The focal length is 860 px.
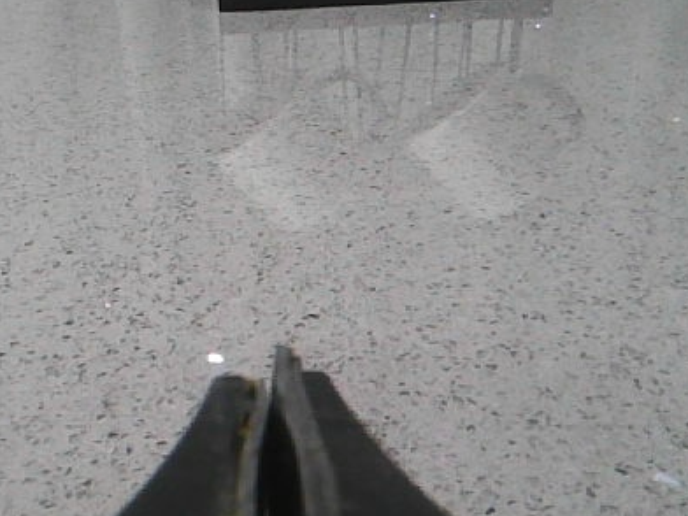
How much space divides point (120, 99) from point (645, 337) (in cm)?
27.5

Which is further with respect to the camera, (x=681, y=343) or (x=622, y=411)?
(x=681, y=343)

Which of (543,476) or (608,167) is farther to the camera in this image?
(608,167)

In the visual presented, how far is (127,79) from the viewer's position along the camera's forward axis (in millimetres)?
445

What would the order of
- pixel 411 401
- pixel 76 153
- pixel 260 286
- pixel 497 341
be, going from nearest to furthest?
1. pixel 411 401
2. pixel 497 341
3. pixel 260 286
4. pixel 76 153

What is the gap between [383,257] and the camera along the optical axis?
0.939 feet

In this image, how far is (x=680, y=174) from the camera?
347mm

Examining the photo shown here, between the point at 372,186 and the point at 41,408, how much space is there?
0.16 m

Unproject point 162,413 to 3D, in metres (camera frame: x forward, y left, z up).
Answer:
(0.218, 0.046, -0.040)

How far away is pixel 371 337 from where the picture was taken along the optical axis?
248 mm

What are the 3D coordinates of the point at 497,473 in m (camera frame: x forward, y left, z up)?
(0.204, -0.035, -0.049)

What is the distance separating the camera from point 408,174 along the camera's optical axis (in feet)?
1.12

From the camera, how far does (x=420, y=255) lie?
28.8 centimetres

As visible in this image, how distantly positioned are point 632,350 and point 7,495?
166mm

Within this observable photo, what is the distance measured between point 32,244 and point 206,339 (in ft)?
0.29

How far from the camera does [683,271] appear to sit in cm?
28.4

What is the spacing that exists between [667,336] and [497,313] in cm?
4.6

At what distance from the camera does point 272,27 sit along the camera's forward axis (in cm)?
52.8

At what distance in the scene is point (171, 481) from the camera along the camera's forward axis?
8.3cm

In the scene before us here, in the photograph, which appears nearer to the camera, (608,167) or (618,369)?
(618,369)

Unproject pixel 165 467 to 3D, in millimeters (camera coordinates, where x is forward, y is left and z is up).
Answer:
(86, 18, -21)

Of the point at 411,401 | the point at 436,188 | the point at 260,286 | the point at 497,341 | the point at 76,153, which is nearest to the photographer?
the point at 411,401

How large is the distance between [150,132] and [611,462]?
0.817ft
